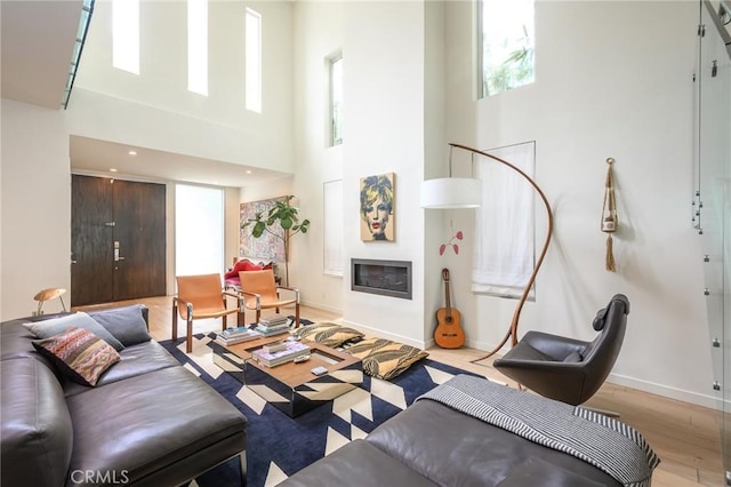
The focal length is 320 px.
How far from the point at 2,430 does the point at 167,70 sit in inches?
215

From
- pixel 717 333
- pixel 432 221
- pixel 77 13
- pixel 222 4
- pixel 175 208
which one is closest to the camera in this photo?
pixel 717 333

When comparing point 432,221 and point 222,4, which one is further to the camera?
point 222,4

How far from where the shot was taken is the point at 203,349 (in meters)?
3.70

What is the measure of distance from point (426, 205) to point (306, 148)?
390cm

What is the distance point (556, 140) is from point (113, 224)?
7539 mm

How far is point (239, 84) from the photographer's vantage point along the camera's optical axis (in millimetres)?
5824

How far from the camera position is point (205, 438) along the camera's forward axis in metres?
1.46

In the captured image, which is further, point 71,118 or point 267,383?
point 71,118

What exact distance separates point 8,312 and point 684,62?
7.13m

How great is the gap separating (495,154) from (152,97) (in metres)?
4.95

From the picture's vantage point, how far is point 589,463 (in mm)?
1159

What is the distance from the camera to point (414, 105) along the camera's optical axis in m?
3.90

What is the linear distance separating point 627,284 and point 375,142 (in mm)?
3206

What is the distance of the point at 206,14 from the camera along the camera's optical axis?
5441 mm

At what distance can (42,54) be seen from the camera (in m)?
2.64

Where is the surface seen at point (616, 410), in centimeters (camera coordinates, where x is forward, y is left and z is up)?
(250, -198, -132)

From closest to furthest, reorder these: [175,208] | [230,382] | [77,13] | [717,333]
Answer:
[717,333], [77,13], [230,382], [175,208]

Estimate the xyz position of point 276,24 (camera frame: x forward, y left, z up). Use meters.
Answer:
(6.42, 1.79, 4.43)

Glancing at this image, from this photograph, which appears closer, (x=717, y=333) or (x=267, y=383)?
(x=717, y=333)

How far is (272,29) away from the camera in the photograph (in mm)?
6352

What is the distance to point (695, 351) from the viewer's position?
8.43 feet

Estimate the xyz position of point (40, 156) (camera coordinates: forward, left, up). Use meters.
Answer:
(3.73, 3.82, 1.03)
